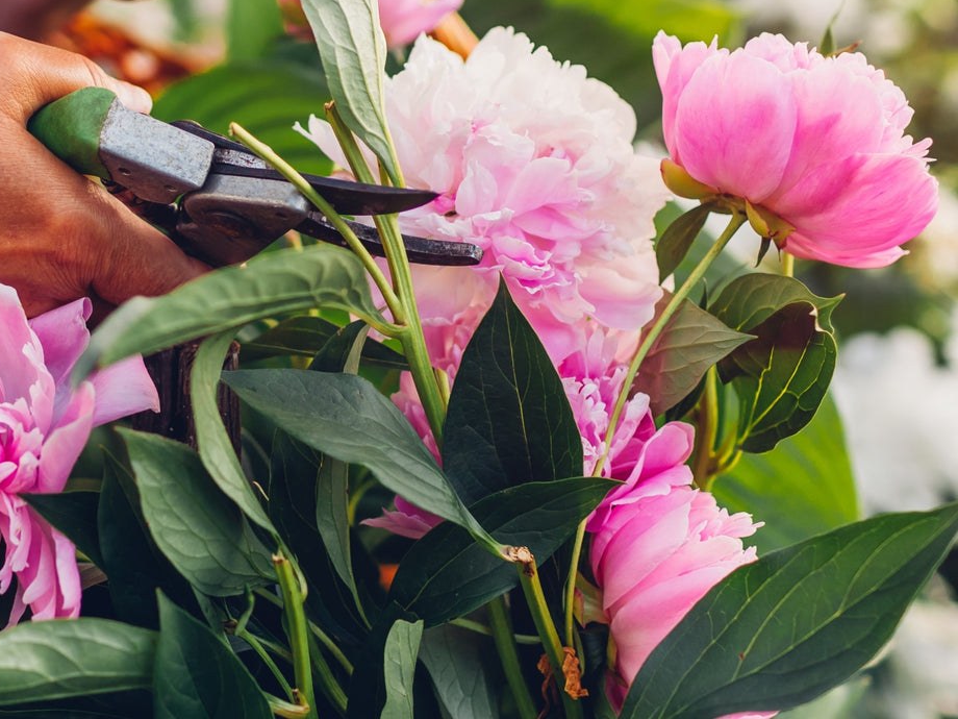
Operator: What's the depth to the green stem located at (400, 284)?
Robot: 0.44 m
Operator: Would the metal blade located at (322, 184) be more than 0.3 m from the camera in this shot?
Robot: yes
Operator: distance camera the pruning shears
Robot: 0.47 m
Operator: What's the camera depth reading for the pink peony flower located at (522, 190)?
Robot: 0.45 m
